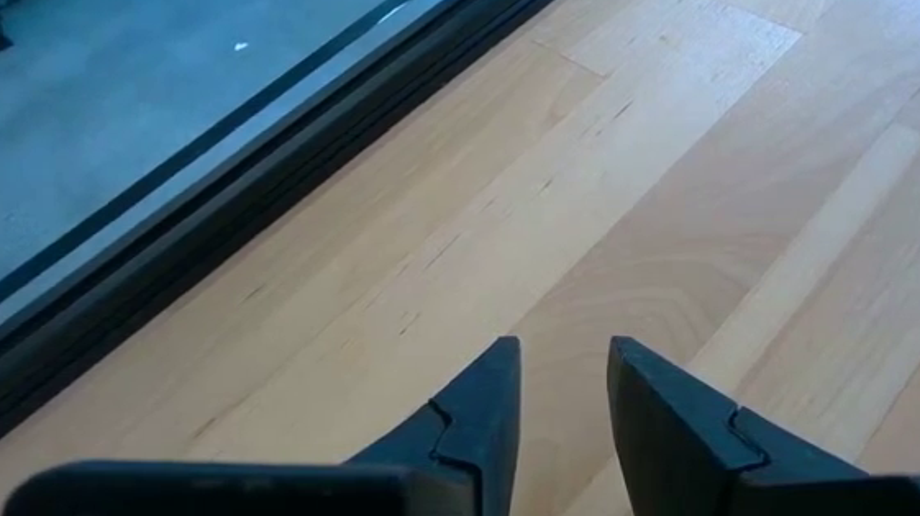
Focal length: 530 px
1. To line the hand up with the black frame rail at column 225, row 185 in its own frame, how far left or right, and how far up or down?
11.0 cm left; 2.1 cm up
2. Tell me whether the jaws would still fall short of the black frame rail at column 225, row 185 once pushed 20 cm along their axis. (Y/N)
N
